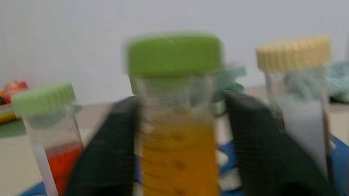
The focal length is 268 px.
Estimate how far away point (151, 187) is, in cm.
9.3
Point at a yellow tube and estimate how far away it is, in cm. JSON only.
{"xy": [178, 182], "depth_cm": 8.9}
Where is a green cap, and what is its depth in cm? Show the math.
Pixel: (174, 54)
Edges: (126, 58), (221, 52)
Size in the image = sqrt((221 - 126)^2 + (58 - 52)^2) = 95 px
Actual size: about 3.2 cm
Distance = focal length * actual size / size in the image = 268 * 3.2 / 95 = 9.0 cm
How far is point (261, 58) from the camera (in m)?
0.129
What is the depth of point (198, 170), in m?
0.089
